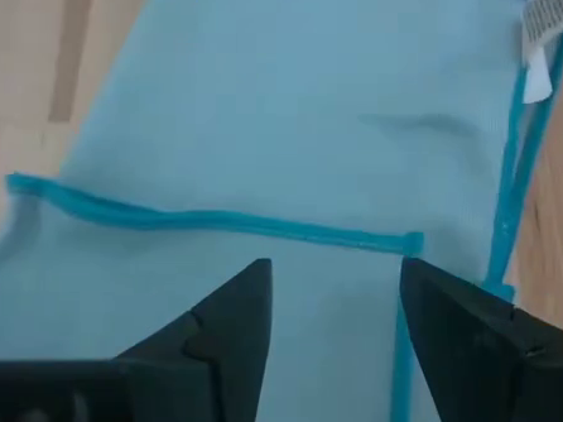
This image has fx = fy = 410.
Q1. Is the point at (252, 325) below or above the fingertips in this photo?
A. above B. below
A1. B

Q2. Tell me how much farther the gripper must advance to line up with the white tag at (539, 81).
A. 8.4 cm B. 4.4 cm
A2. A

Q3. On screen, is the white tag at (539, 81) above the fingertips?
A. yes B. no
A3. A

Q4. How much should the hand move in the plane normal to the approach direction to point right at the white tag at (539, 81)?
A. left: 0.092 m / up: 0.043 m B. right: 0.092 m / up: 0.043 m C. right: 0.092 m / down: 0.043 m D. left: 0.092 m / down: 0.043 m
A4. B

